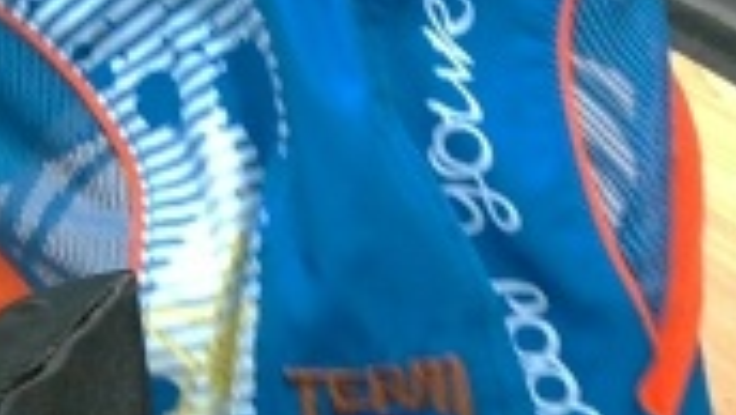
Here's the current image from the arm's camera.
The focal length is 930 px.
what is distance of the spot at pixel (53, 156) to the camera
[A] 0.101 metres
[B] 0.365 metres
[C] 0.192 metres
[C] 0.192 metres
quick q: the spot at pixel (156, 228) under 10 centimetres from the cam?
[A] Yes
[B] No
[B] No
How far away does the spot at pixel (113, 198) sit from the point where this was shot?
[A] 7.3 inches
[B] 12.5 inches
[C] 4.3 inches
[A] 7.3 inches
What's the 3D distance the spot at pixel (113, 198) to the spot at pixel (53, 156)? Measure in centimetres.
1.7 centimetres.
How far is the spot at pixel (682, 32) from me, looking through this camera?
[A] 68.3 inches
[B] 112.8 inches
[A] 68.3 inches
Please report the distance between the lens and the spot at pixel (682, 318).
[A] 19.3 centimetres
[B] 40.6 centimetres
[A] 19.3 centimetres
